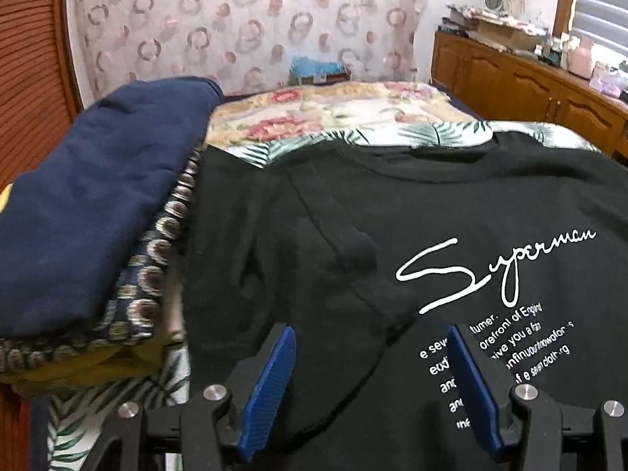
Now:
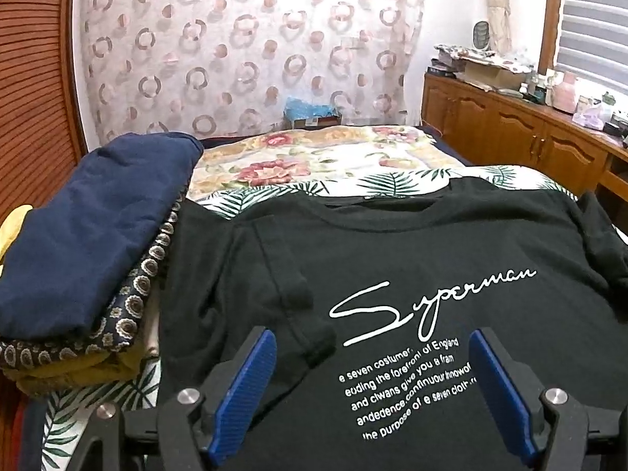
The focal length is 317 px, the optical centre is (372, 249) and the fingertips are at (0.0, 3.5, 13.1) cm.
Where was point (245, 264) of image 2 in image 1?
[285, 220]
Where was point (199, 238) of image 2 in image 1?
[229, 189]
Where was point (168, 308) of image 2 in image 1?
[194, 279]
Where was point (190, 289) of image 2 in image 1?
[220, 253]
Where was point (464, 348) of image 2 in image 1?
[550, 314]
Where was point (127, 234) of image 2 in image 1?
[139, 187]
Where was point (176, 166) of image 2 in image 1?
[194, 109]
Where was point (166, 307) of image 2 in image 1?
[191, 277]
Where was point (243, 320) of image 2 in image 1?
[296, 287]
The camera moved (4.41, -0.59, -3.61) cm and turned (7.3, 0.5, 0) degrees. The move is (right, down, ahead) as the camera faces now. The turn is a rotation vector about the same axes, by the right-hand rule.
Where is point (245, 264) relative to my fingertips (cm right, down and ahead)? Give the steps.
Same point in image 1: (285, 220)
Lens distortion: too large to triangulate
Estimated depth ~ 24.5 cm
Right of the camera ~ -10.5 cm
Down from the camera ~ 1.2 cm
From the fingertips = (right, down, depth) - fingertips = (-10.5, 1.2, 24.5) - (0.0, 3.5, 13.1) = (-10.5, -2.3, 11.4) cm
Between the fingers? no
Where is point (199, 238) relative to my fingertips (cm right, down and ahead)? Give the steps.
Same point in image 1: (229, 189)
Lens distortion: too large to triangulate
Estimated depth ~ 23.5 cm
Right of the camera ~ -14.3 cm
Down from the camera ~ -1.0 cm
From the fingertips = (right, down, depth) - fingertips = (-14.3, -1.0, 23.5) - (0.0, 3.5, 13.1) = (-14.3, -4.5, 10.4) cm
Between the fingers? no
